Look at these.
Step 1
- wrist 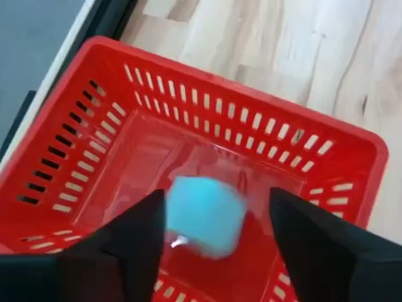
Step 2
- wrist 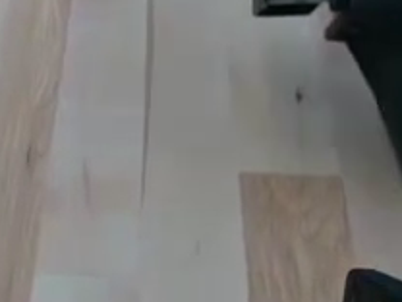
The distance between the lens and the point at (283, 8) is 11 inches.
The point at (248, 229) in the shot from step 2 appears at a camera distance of 11 inches.
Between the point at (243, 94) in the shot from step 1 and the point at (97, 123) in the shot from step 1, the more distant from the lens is the point at (97, 123) in the shot from step 1.
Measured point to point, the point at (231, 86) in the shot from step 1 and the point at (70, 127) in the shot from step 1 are 4 inches apart.
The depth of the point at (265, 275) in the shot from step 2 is 10 inches.
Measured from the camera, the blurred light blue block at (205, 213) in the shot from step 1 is 6 inches away.
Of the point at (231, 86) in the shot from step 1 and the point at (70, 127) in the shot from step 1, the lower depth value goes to the point at (231, 86) in the shot from step 1.
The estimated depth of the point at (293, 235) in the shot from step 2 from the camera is 11 inches.
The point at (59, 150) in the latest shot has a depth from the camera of 12 inches.
